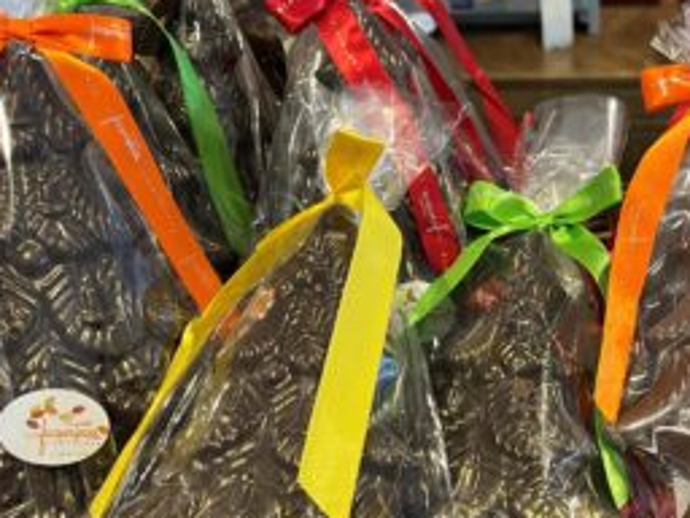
Input: Judging by the image, how wide do you think the green ribbon bow at (567,238) is?
Output: 7.6 centimetres
Input: I want to know how far the green ribbon bow at (567,238) is from the camera.
Output: 61.6 centimetres
Input: What is the maximum extent of the green ribbon bow at (567,238)?
Output: 12.3 centimetres
